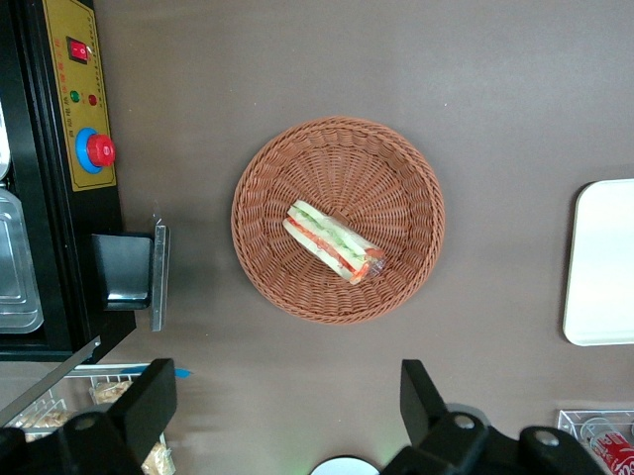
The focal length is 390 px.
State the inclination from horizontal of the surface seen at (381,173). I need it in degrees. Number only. 2
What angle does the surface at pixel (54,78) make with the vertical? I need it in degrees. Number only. 2
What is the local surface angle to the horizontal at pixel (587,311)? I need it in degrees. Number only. 2
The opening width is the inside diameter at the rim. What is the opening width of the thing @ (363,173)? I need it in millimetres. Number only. 275
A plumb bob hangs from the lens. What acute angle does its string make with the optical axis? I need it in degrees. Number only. 15
